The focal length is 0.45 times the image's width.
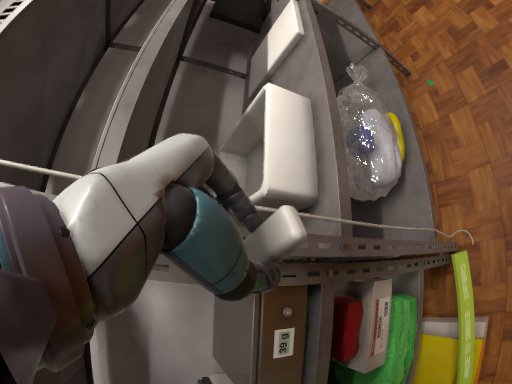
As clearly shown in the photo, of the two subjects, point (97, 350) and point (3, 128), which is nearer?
point (3, 128)

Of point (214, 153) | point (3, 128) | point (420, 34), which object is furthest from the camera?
point (420, 34)

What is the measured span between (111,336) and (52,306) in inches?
37.39

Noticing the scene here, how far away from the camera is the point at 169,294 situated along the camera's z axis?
79.5cm

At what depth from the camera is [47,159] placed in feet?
2.056

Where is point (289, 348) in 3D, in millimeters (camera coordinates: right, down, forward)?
(59, 276, 340)

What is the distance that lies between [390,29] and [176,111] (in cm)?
144.5

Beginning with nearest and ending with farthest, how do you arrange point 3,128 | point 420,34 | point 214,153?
1. point 214,153
2. point 3,128
3. point 420,34

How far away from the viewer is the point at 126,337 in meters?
0.666

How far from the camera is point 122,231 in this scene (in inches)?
2.62

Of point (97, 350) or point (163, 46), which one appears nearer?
point (163, 46)

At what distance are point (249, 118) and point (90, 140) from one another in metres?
0.721

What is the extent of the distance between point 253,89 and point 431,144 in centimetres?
86.1

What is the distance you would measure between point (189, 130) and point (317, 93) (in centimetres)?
68.3

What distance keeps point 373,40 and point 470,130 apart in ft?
1.976

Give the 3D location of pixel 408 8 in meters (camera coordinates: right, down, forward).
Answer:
(0.979, -1.178, 0.910)

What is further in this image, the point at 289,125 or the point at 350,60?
the point at 350,60

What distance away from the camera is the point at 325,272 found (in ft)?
1.252

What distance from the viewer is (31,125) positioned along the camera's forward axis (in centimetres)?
46.5

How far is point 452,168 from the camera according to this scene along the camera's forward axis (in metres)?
0.741

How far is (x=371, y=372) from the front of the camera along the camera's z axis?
0.443 metres

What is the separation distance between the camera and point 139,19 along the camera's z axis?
3.470ft

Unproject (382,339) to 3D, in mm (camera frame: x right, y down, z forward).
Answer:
(316, 368, 432)
